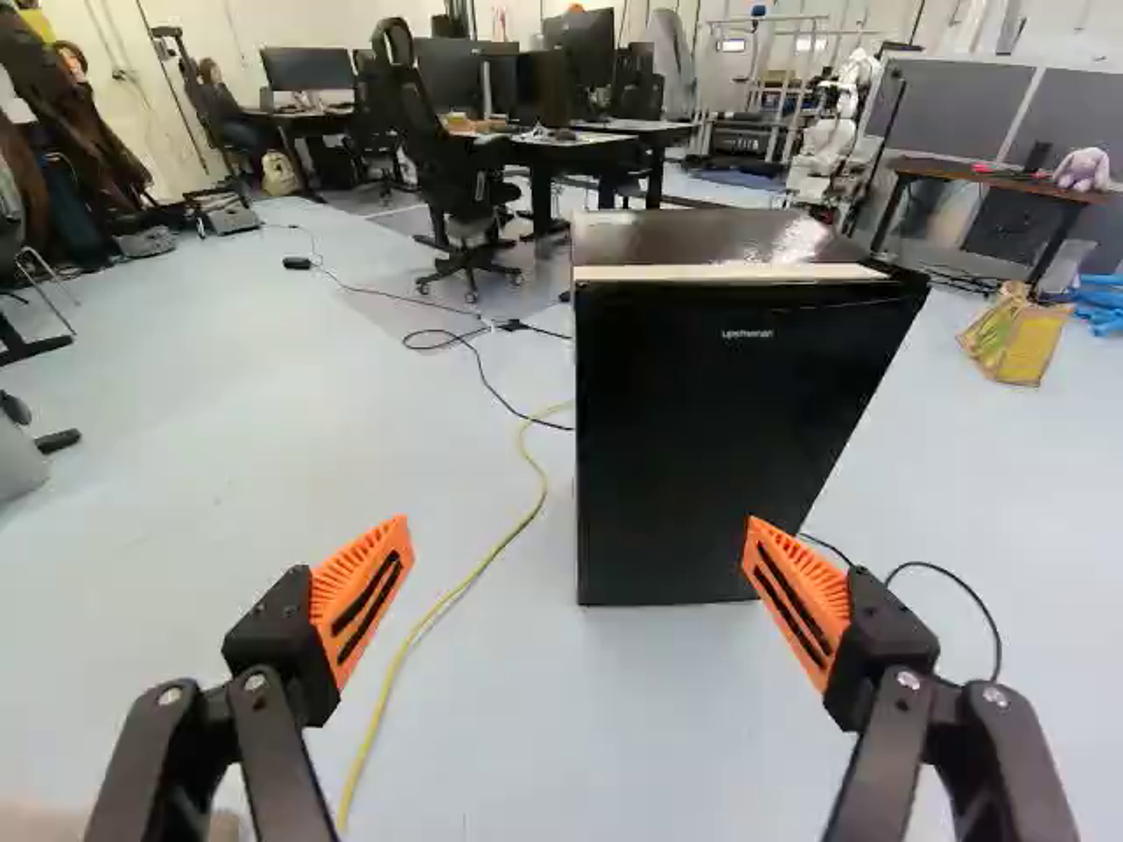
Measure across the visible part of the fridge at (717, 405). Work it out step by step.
Physical size: about 45.4 cm
Edge pixels: (576, 408), (869, 402)
Size in the image = sqrt((869 - 576)^2 + (408 - 402)^2) = 293 px
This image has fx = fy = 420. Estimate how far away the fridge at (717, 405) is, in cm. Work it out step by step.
Distance = focal length * physical size / size in the image = 420 * 45.4 / 293 = 65.1 cm
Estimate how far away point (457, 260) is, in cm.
269.4
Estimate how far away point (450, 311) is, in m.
2.365
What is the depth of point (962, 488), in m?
1.329
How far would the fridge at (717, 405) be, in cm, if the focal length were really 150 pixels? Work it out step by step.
Distance = focal length * physical size / size in the image = 150 * 45.4 / 293 = 23.2 cm
